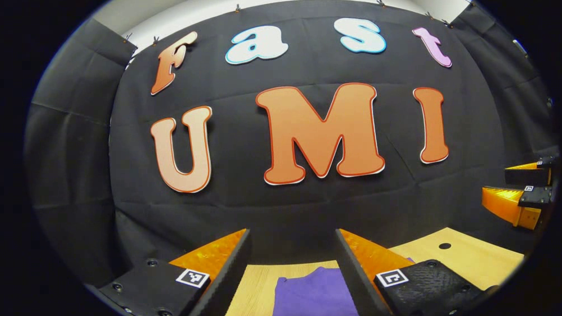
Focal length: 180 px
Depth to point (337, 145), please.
I'd say 0.531 m.
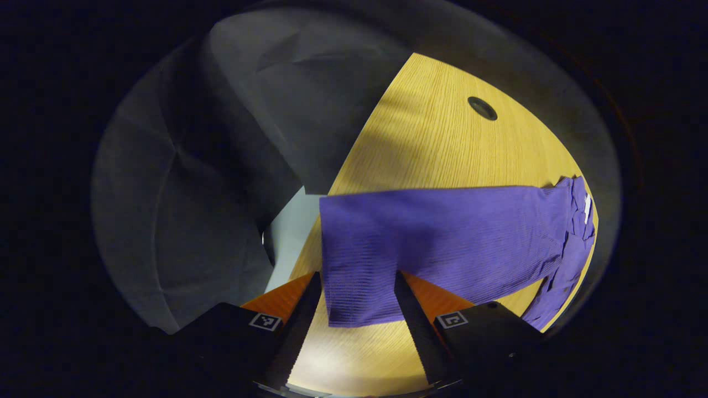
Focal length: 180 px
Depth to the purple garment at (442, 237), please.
I'd say 0.137 m.
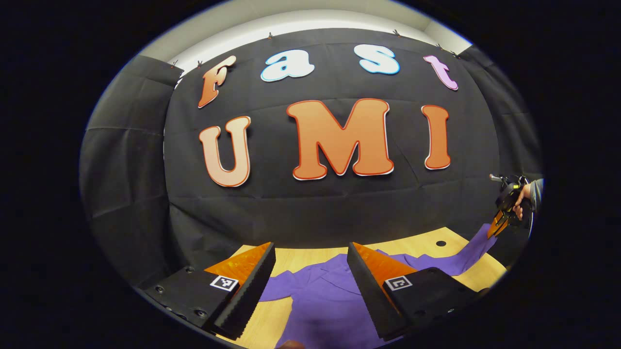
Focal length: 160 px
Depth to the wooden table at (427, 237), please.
I'd say 0.587 m.
